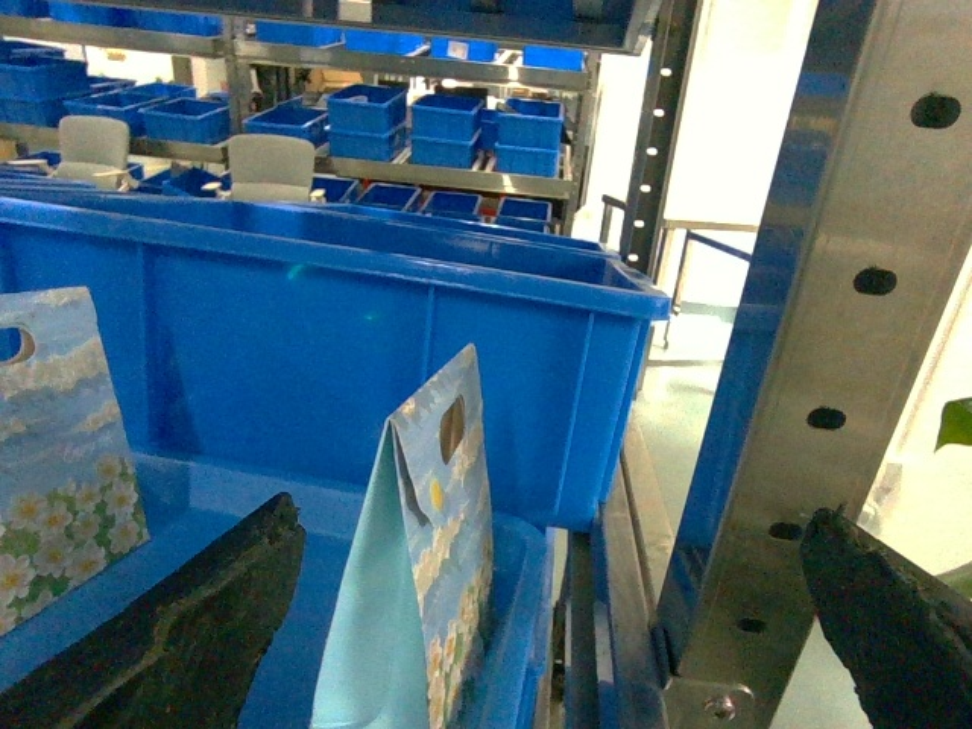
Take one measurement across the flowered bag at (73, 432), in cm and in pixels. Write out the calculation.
Actual size ≈ 15.5 cm
Opposite edges: (73, 289), (73, 586)
Apparent size = 586 - 289 = 297 px
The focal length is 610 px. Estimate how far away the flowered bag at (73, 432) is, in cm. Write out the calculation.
Distance = focal length × actual size / apparent size = 610 × 15.5 / 297 = 31.8 cm
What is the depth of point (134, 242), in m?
0.378
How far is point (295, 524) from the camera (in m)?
0.095
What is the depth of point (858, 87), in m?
0.167
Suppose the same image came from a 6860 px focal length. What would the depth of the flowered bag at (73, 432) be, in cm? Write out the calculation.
Distance = focal length × actual size / apparent size = 6860 × 15.5 / 297 = 358.0 cm
